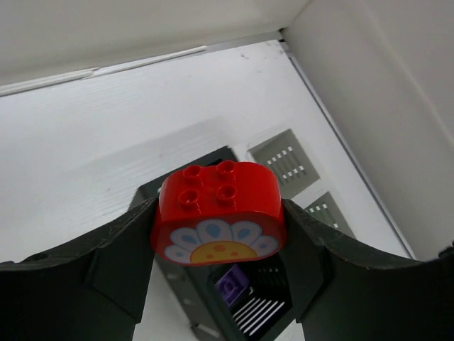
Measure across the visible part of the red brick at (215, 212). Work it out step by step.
Real size ≈ 5.0 cm
Edge pixels: (211, 165), (221, 263)
Apparent size = sqrt((221 - 211)^2 + (263 - 165)^2) = 99 px
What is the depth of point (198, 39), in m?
0.509
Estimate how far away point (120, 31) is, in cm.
39.4
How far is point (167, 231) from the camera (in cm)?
11.9
